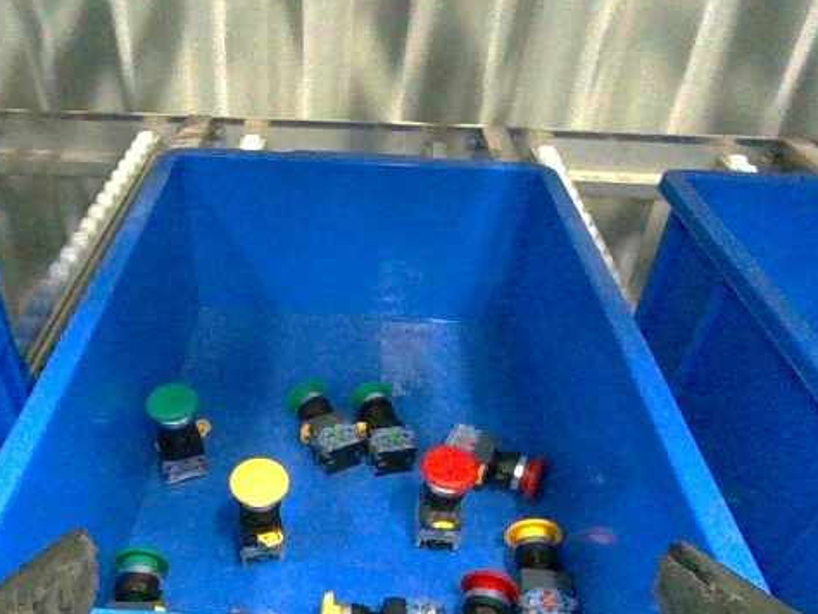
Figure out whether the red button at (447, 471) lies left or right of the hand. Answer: Right.
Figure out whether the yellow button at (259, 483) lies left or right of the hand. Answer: Left.
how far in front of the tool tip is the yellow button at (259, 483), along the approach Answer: 30.3 centimetres.
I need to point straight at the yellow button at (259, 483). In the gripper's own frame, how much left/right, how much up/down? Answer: 4.1 centimetres to the left, 21.1 centimetres down.
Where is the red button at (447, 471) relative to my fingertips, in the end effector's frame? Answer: 8.8 centimetres to the right, 20.7 centimetres down, 31.1 centimetres forward.
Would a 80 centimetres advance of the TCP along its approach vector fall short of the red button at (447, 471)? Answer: No.
